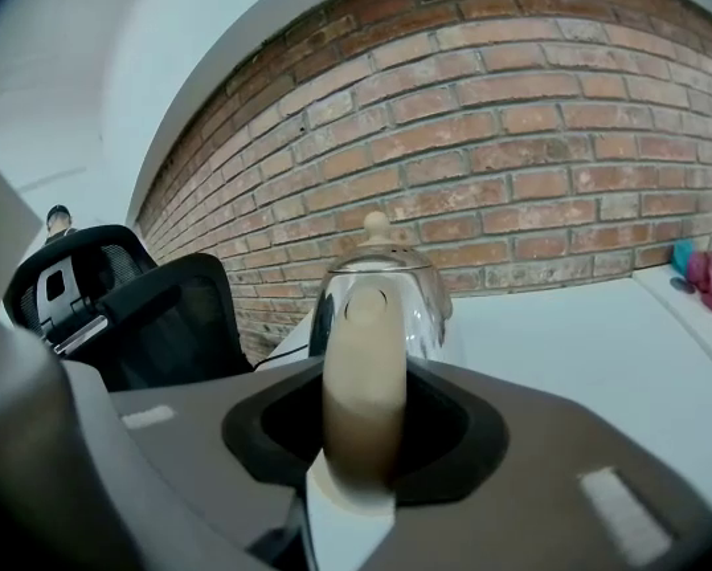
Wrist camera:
the beige handle depth from viewpoint - 8.5 centimeters.
the surface at <283, 278> distance to camera - 61.8 centimeters.
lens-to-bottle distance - Not in the image.
